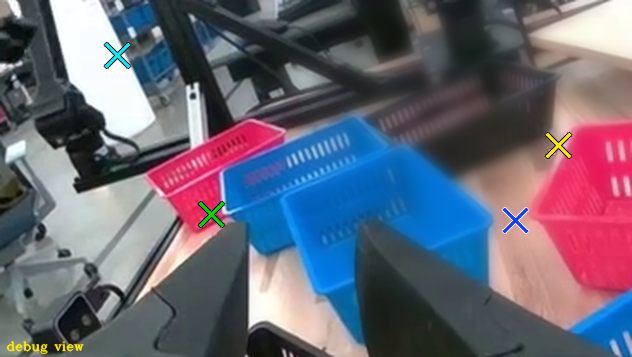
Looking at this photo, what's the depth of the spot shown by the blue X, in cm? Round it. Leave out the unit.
48
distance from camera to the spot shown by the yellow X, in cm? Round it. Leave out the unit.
56
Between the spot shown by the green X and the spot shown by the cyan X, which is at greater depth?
spot shown by the cyan X
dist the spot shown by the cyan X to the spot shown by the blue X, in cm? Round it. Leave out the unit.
449
